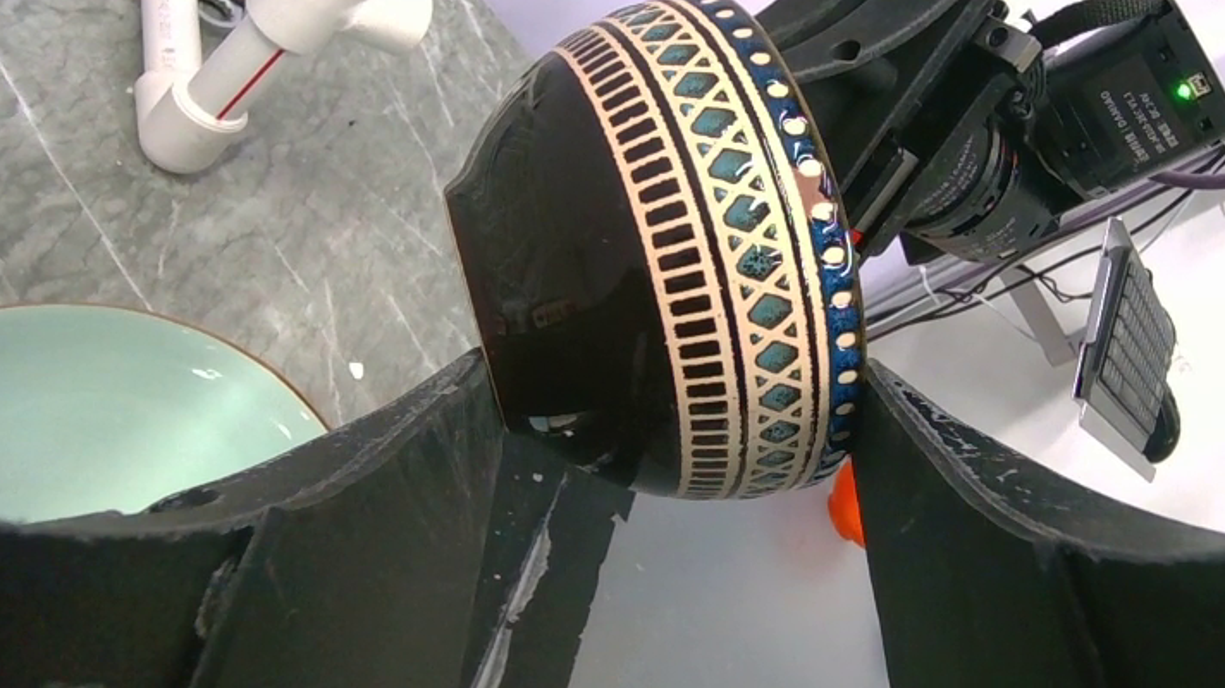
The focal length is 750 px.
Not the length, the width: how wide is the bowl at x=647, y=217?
Roughly 66 mm
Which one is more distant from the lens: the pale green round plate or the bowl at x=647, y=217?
The pale green round plate
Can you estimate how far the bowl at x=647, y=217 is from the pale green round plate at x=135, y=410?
Roughly 307 mm
